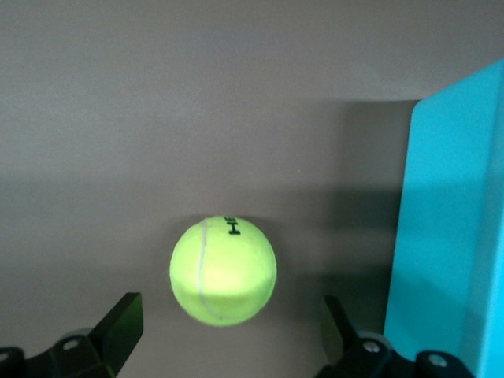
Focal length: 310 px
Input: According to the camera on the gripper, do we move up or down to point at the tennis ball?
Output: up
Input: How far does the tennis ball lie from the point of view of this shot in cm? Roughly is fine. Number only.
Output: 16
